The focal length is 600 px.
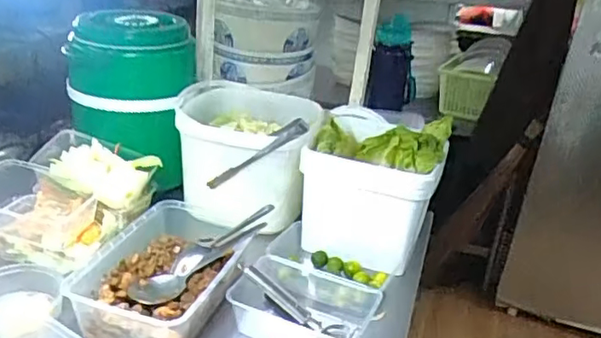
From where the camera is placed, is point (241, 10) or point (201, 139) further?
point (241, 10)

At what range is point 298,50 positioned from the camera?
41.51 inches

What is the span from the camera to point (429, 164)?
0.881 meters

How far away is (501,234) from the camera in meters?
2.110

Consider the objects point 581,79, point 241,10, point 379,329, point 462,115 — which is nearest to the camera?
point 379,329

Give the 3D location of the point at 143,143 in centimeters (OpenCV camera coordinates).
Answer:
(-26.3, -4.2, 99.2)

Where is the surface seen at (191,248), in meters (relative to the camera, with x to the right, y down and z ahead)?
(-0.143, 0.104, 0.771)

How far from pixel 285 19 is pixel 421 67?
1328 mm

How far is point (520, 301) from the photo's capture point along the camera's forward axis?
2.195 meters

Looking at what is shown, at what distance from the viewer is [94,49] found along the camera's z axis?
3.012 feet

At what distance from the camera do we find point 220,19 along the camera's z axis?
1023mm

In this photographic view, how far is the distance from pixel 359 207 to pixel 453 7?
5.098ft

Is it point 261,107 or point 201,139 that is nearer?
point 201,139

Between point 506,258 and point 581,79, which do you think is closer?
point 581,79

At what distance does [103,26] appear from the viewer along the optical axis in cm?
93.4

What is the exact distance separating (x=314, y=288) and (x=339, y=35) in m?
1.513

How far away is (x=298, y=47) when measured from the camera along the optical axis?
1.050 meters

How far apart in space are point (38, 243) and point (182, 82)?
1.191 ft

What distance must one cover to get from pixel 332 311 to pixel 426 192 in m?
0.202

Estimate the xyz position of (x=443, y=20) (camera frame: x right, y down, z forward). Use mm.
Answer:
(511, -528, 2208)

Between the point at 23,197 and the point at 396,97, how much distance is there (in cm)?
73.7

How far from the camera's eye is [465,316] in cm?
201.9

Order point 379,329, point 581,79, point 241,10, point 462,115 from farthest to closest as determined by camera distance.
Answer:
point 462,115
point 581,79
point 241,10
point 379,329
